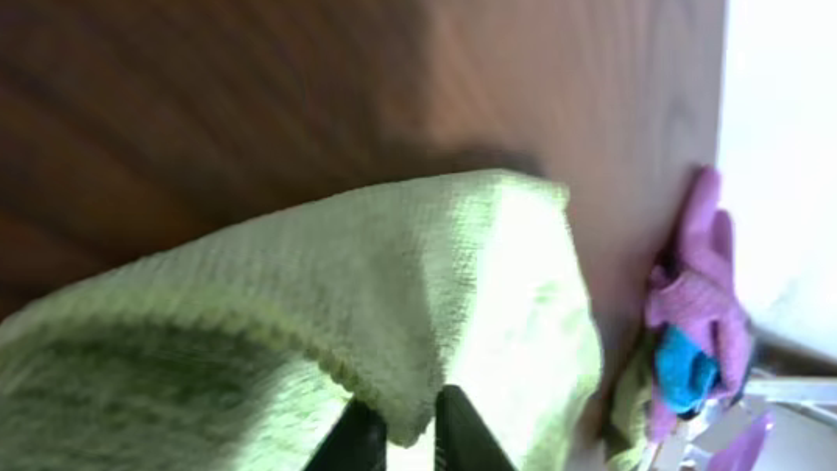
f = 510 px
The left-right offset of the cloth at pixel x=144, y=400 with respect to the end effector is four centimetres left.
